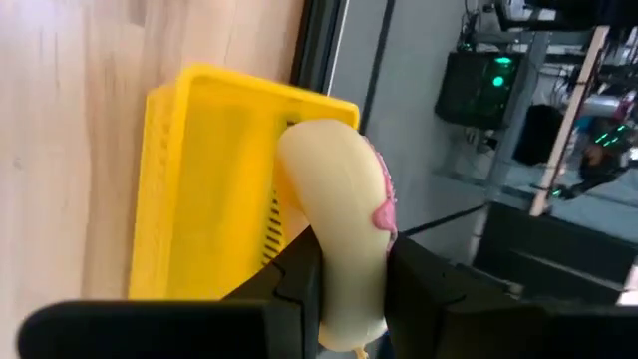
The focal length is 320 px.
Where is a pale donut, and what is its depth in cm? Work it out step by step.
Position in the image: (333, 171)
Edges: (316, 120), (374, 338)
Apparent size = sqrt((374 - 316)^2 + (338 - 120)^2) = 226 px
Real size ≈ 6.5 cm
Distance = focal length * real size / apparent size = 320 * 6.5 / 226 = 9.2 cm
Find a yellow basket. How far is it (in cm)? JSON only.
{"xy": [209, 237], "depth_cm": 20.9}
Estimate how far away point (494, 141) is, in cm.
264.3
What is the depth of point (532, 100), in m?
2.39
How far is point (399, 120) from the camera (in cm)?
201.6
